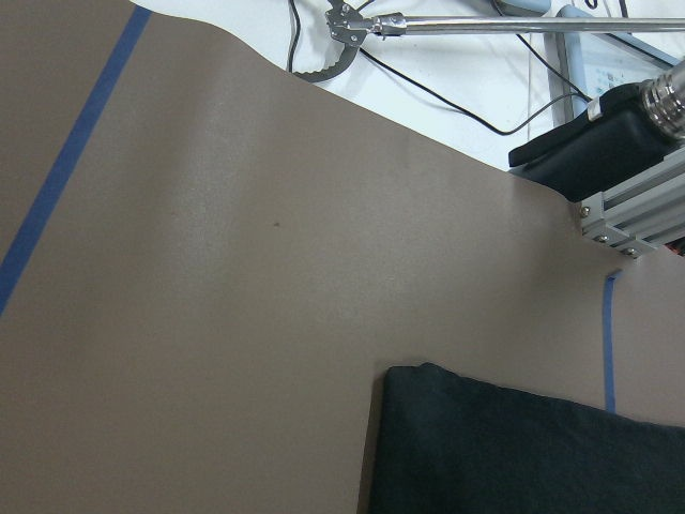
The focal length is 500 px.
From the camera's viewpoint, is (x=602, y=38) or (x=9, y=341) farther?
(x=602, y=38)

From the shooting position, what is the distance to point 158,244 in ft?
0.905

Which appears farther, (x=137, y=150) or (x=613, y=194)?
(x=613, y=194)

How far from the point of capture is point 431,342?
32.7 centimetres

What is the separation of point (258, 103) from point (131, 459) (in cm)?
22.6

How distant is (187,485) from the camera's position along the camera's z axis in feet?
0.797

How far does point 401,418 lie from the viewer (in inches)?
11.55

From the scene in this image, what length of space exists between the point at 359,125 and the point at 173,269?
170 mm

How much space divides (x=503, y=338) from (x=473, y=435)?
7.4 cm

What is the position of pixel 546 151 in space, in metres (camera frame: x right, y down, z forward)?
(0.179, -0.095, 0.439)

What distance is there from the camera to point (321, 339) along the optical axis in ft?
0.972

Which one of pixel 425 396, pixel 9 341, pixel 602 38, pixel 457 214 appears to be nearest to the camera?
pixel 9 341

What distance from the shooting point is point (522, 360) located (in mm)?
353

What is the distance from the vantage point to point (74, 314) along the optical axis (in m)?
0.248

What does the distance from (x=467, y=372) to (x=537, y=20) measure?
47.6 cm

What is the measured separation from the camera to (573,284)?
1.298 ft

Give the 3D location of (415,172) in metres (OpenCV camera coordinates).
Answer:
(0.054, -0.064, 0.368)

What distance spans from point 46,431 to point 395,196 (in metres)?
0.247

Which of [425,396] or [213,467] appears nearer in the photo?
[213,467]

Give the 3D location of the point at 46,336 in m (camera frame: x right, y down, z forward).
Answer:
(-0.143, 0.037, 0.240)

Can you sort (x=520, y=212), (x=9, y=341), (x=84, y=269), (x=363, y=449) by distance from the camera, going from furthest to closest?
1. (x=520, y=212)
2. (x=363, y=449)
3. (x=84, y=269)
4. (x=9, y=341)

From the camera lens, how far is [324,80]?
49.8cm

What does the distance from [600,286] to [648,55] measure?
1.665 feet
